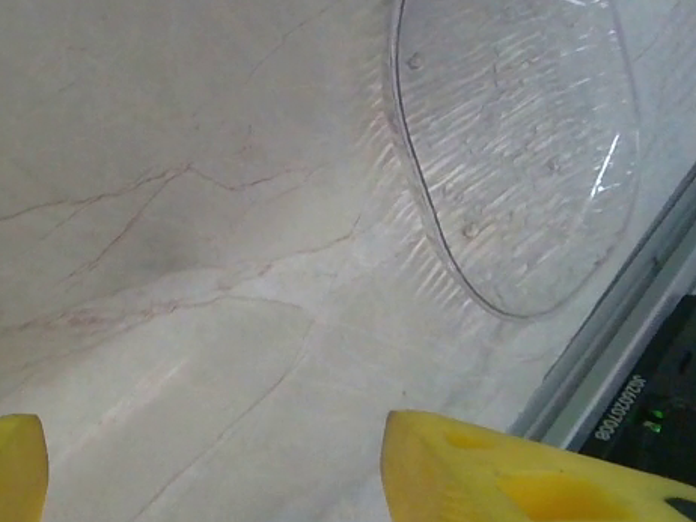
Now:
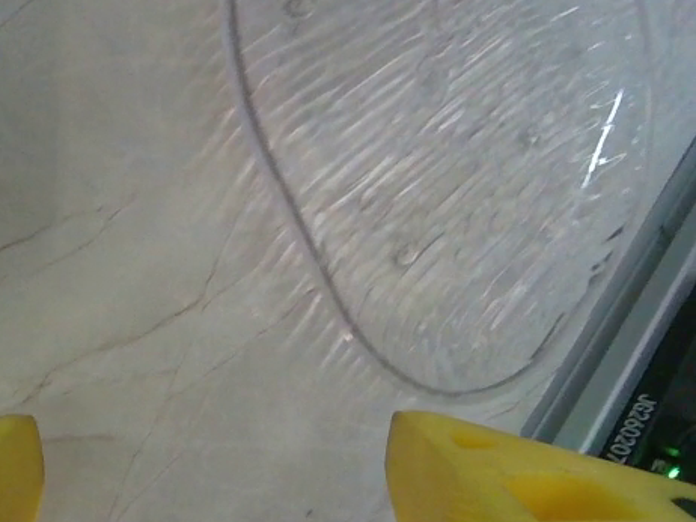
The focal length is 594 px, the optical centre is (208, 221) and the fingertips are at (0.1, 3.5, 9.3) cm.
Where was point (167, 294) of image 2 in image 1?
[334, 226]
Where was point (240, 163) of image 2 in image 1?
[377, 153]
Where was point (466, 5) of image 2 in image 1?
[513, 71]
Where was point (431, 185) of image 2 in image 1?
[487, 187]
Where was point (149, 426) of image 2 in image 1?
[319, 306]
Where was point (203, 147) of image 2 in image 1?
[358, 141]
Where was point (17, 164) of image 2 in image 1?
[266, 136]
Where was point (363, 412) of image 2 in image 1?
[441, 331]
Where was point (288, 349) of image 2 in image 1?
[397, 277]
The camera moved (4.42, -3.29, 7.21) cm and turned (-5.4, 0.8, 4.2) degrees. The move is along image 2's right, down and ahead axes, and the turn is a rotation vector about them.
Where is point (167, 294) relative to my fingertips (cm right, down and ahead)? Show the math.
In image 1: (334, 226)
Lens distortion: small
With the camera's turn undone = (334, 226) rotated by (5.4, -0.8, -4.2) degrees = (324, 161)
Parallax in x = 324 - 167 = 157 px
Pixels from centre = 324 - 208 = 116 px
Depth = (focal length * move right - pixels from centre * move ahead) / parallax = (594 * 4.42 - 116 * 7.21) / 157 = (2625.48 - 836.36) / 157 = 1789.12 / 157 = 11.4 cm
Right of the camera = (x - centre x) * depth / focal length = (167 - 208) * 11.4 / 594 = -0.8 cm
Down from the camera = (y - centre y) * depth / focal length = (294 - 221) * 11.4 / 594 = 1.4 cm
Offset = (right, down, depth) - fingertips = (-0.8, 1.4, 11.4) - (0.1, 3.5, 9.3) = (-0.9, -2.1, 2.1) cm
Would closing now pinch that exact spot? no
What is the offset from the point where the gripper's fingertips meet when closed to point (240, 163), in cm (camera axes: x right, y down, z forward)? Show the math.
In image 1: (377, 153)
Lens distortion: small
With the camera's turn undone = (377, 153) rotated by (5.4, -0.8, -4.2) degrees = (363, 84)
Parallax in x = 363 - 240 = 123 px
Pixels from centre = 363 - 208 = 155 px
Depth = (focal length * move right - pixels from centre * move ahead) / parallax = (594 * 4.42 - 155 * 7.21) / 123 = (2625.48 - 1117.55) / 123 = 1507.93 / 123 = 12.3 cm
Right of the camera = (x - centre x) * depth / focal length = (240 - 208) * 12.3 / 594 = 0.7 cm
Down from the camera = (y - centre y) * depth / focal length = (163 - 221) * 12.3 / 594 = -1.2 cm
Offset = (right, down, depth) - fingertips = (0.7, -1.2, 12.3) - (0.1, 3.5, 9.3) = (0.6, -4.7, 3.0) cm
Would closing now pinch that exact spot? no
